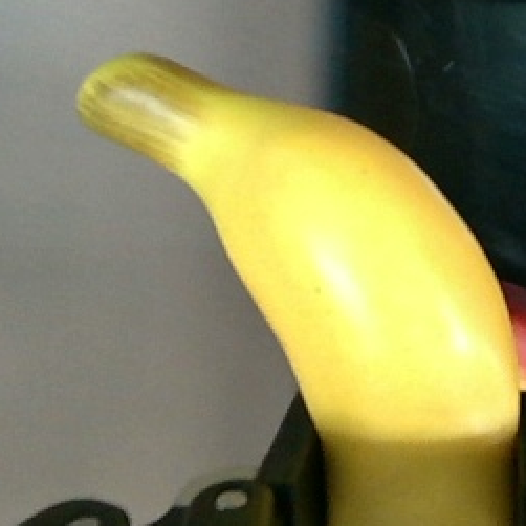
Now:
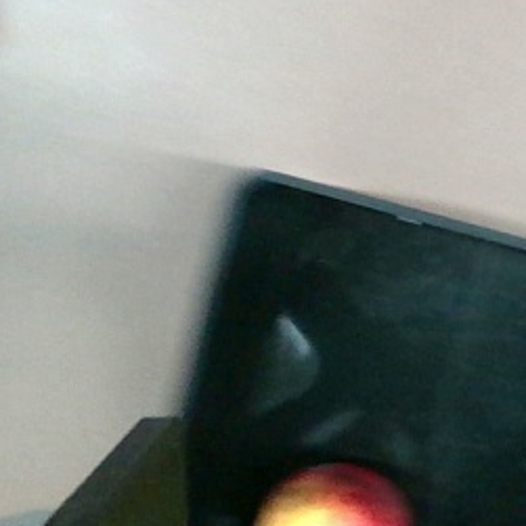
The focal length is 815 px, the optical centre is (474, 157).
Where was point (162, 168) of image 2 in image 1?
out of view
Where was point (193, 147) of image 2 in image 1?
out of view
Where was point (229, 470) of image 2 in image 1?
hidden
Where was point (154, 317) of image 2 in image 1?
hidden
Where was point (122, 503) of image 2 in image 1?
on the gripper
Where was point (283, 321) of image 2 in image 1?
hidden
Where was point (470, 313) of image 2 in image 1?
out of view
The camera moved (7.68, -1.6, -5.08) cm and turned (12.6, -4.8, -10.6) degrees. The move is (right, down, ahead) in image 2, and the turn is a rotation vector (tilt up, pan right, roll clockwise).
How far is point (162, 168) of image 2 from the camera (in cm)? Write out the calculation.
Match in image 1: out of view, so can't triangulate
Depth ≈ 40.3 cm
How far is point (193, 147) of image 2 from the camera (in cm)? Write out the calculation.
Match in image 1: out of view, so can't triangulate
Depth ≈ 40.3 cm
